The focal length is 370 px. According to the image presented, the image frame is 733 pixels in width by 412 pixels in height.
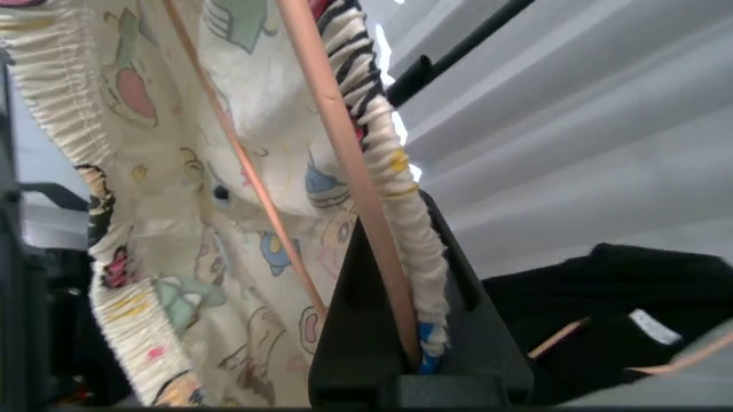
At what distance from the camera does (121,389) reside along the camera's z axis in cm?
69.2

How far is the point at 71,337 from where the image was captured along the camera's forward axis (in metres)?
0.70

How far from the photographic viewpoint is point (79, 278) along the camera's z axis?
2.406ft

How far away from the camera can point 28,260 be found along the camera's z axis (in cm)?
30.9

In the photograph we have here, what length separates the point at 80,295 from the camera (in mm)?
718

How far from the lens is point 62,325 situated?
694mm

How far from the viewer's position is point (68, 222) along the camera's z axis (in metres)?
0.73

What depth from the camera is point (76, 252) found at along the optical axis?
740mm
